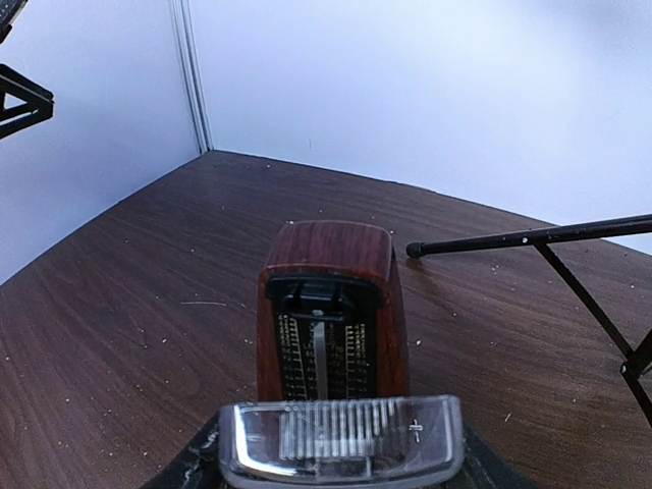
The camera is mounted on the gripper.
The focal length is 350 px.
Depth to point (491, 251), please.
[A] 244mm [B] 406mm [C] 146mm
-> B
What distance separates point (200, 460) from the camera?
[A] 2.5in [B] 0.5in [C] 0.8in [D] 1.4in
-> A
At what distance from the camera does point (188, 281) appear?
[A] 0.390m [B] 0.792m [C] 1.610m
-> A
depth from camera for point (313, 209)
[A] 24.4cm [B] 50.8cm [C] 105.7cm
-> B
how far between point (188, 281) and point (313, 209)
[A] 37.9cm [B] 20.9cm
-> B
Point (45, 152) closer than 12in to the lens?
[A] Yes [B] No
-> B
